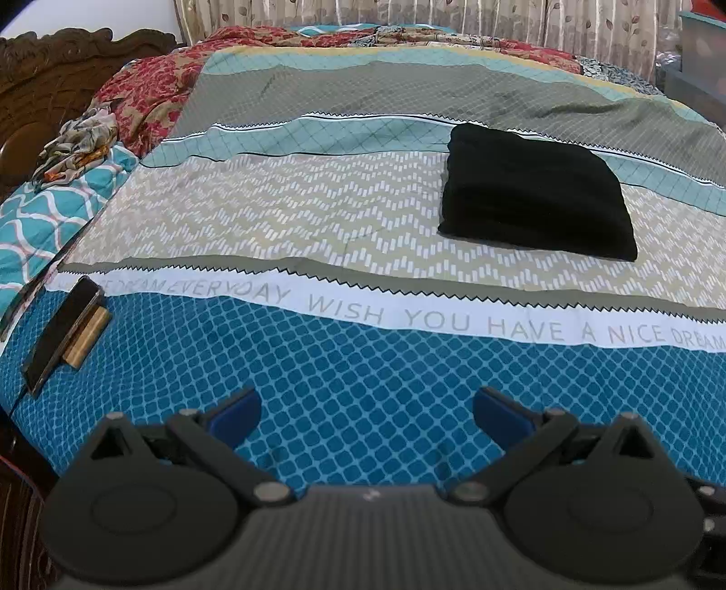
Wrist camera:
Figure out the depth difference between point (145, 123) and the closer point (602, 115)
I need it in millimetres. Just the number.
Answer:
125
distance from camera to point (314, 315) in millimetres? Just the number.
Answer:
266
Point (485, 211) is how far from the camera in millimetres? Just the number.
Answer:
299
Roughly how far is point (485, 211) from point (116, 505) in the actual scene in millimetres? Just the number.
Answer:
329
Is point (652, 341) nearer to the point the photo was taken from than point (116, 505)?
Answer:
no
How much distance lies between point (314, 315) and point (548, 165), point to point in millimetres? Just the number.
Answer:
302
